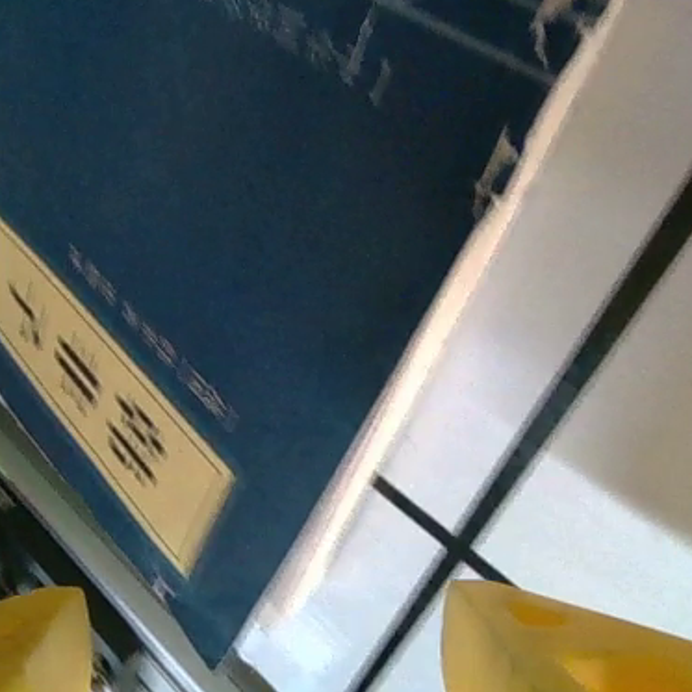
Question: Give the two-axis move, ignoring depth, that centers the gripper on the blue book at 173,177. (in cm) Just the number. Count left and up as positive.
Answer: [1.5, 4.3]

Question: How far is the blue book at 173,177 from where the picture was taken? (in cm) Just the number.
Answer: 12.4

